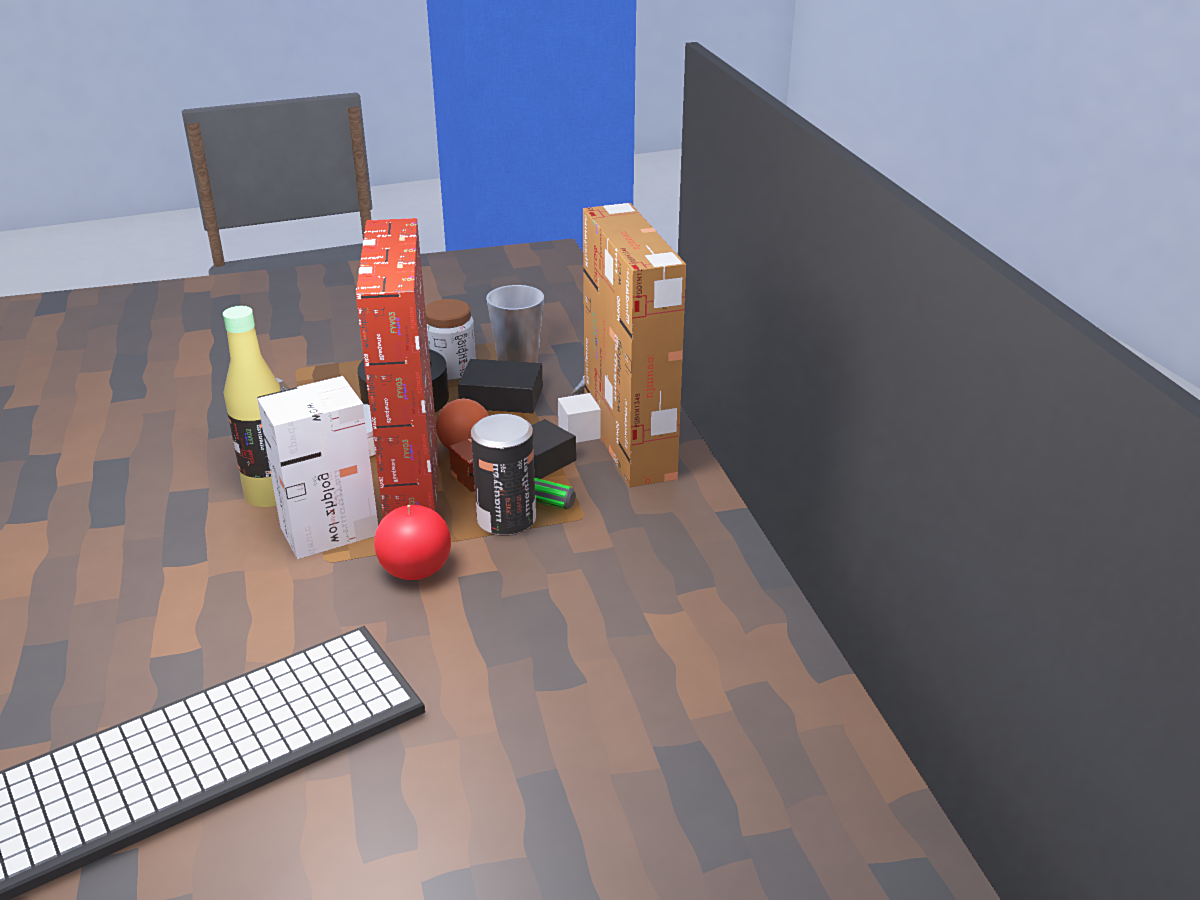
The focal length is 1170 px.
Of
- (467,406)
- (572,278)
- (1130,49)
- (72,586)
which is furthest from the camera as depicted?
(1130,49)

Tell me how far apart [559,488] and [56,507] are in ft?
1.891

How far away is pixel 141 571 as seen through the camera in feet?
4.064

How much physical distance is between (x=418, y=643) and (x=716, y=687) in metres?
0.292

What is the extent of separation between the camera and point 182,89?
14.269ft

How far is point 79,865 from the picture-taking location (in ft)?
3.010

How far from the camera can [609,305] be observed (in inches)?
52.42

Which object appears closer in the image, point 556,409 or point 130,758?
point 130,758

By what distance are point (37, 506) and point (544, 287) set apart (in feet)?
2.685

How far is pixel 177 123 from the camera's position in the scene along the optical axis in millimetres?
4403

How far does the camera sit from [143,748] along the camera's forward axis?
39.68 inches

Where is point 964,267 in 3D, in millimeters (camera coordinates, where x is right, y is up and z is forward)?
(368, 184, 1183)

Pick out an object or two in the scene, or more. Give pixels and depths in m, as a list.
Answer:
- can (504, 474): 1.242 m
- ball (458, 421): 1.391 m

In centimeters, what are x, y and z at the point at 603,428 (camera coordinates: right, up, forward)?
(0.4, 2.7, 144.5)

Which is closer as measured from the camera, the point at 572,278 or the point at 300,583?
the point at 300,583

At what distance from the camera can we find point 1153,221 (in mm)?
3395

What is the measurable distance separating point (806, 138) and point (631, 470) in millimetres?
504

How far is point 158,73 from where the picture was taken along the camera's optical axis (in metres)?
4.293
